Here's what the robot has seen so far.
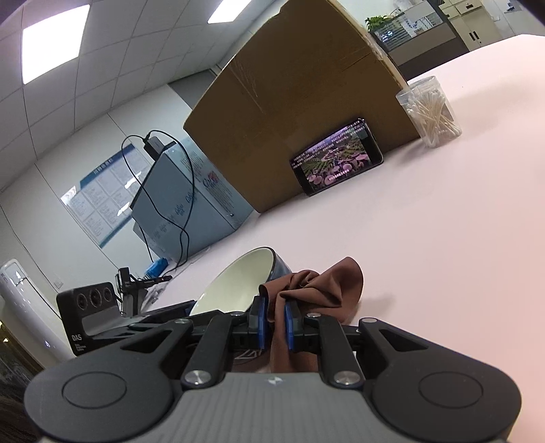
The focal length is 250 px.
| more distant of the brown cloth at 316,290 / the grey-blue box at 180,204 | the grey-blue box |
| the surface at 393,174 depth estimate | 30.2 centimeters |
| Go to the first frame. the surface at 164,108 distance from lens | 322.3 centimeters |
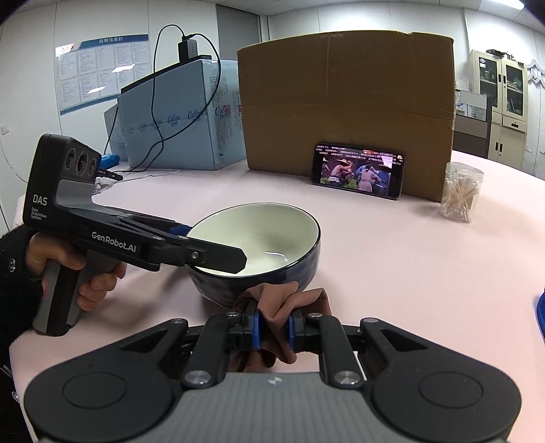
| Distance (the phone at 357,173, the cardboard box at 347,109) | 12.1 centimeters |
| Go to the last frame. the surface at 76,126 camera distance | 188.8 centimeters |
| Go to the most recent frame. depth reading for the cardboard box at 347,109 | 40.5 centimeters |
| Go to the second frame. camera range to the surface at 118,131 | 92.3 centimeters |
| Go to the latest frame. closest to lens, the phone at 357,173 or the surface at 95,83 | the phone at 357,173 |
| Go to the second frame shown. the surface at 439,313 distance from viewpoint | 18.5 centimeters |
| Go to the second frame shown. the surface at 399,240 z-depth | 29.3 centimeters |
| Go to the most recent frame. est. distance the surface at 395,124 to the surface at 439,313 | 32.8 centimeters |
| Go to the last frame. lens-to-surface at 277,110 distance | 48.4 centimeters |
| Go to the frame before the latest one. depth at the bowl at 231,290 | 29.7 centimeters |
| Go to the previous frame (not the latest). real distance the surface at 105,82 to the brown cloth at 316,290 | 339.8 centimeters |
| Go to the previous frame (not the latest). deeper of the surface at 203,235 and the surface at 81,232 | the surface at 81,232 |
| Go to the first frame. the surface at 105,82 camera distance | 209.1 centimeters |
